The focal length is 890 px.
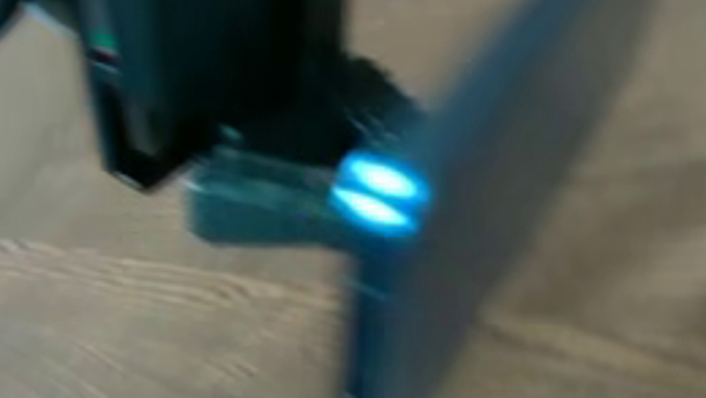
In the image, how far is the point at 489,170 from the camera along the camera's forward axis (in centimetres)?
13.4

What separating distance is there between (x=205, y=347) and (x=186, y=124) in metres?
0.32

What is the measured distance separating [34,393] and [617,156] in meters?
0.43

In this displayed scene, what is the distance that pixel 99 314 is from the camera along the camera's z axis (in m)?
0.63

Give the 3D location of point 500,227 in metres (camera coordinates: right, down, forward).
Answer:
(0.027, 0.005, 0.159)

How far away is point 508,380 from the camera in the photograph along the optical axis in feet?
1.13

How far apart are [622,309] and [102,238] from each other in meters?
0.49

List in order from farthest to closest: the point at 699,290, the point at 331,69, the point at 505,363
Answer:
the point at 505,363 > the point at 699,290 > the point at 331,69

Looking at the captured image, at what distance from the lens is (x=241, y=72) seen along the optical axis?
0.22m

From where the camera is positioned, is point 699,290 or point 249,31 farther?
point 699,290

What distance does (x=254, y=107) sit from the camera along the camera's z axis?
227mm

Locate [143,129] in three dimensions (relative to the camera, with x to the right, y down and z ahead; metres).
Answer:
(-0.047, -0.015, 0.214)

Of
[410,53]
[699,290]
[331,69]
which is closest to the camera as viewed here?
[331,69]

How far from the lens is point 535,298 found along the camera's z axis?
36.6 cm

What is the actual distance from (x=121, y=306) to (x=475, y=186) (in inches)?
20.63

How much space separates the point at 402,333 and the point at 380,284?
0.01 m

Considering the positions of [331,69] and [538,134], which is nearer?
[538,134]

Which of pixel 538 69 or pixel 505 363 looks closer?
pixel 538 69

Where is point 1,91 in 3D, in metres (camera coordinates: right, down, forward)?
(-0.351, -0.106, 0.959)

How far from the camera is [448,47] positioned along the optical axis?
553mm

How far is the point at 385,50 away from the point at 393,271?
1.680ft

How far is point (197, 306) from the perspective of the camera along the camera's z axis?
1.801 ft

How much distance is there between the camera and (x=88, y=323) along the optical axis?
633mm
